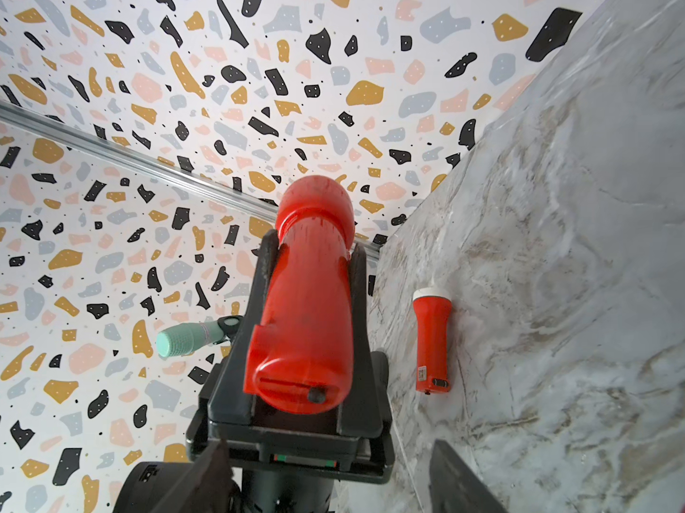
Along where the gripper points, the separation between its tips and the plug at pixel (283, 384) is 17 millimetres.
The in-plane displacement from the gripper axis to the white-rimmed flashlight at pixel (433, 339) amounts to 125 millimetres to the right and 145 millimetres down.
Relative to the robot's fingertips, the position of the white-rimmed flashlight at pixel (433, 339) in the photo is higher.
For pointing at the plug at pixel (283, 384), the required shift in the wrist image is up.
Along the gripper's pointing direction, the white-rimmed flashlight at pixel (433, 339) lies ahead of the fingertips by 250 millimetres.
